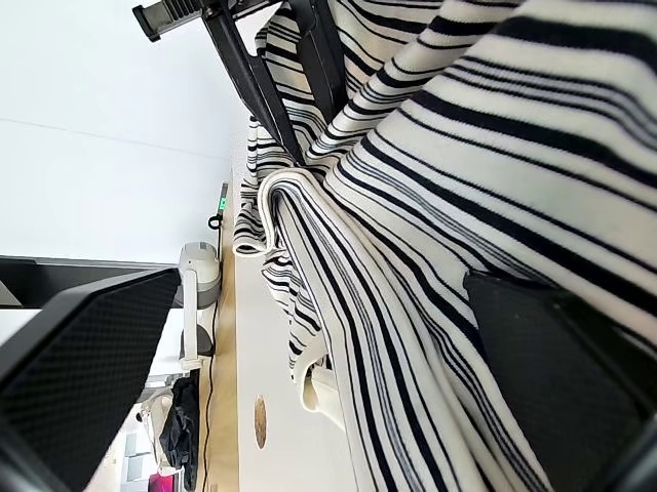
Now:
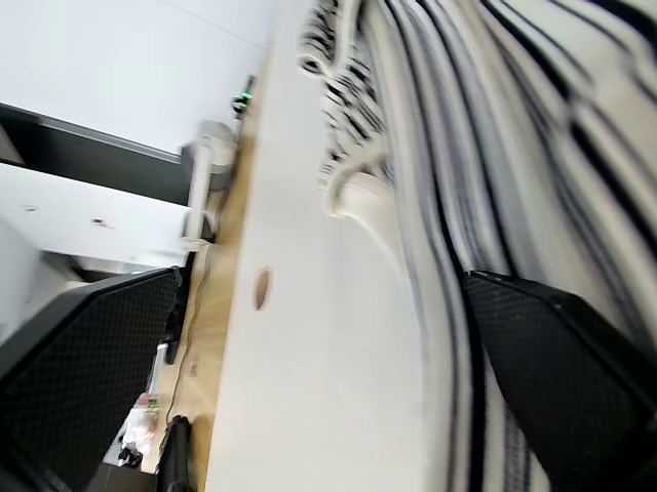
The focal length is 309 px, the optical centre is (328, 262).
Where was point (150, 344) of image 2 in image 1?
on the gripper
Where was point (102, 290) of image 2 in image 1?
on the gripper
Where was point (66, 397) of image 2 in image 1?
on the gripper
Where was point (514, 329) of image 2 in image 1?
on the gripper
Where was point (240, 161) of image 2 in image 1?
[225, 275]
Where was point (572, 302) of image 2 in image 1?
on the gripper
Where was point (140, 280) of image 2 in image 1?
on the gripper
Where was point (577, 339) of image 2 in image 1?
on the gripper
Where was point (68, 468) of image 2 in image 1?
on the gripper
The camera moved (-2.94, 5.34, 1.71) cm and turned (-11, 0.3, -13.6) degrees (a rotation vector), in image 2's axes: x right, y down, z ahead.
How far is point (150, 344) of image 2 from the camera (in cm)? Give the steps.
Same point in image 1: it moves with the camera, so can't triangulate
Estimated depth ≈ 8.2 cm
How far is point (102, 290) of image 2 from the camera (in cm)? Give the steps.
Same point in image 1: it moves with the camera, so can't triangulate
Estimated depth ≈ 6.7 cm
